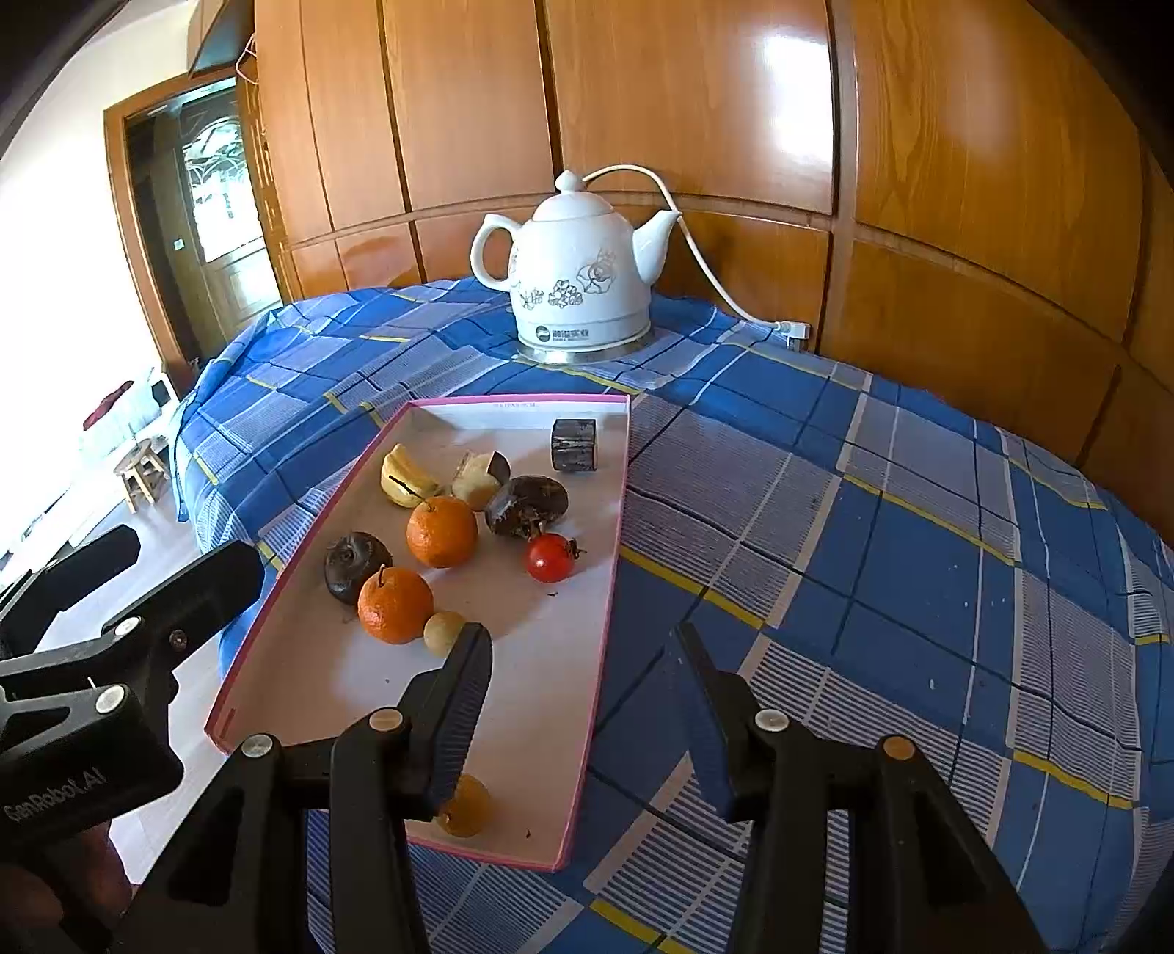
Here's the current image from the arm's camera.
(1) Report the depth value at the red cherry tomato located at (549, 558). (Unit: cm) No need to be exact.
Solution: approx. 23 cm
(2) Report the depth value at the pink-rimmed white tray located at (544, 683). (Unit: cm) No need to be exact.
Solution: approx. 20 cm
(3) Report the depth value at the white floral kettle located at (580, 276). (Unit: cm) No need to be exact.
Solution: approx. 38 cm
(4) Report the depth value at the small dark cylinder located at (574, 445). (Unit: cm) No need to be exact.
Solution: approx. 28 cm
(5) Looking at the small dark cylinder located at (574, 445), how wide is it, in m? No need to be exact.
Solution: approx. 0.03 m
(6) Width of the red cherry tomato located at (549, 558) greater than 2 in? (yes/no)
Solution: no
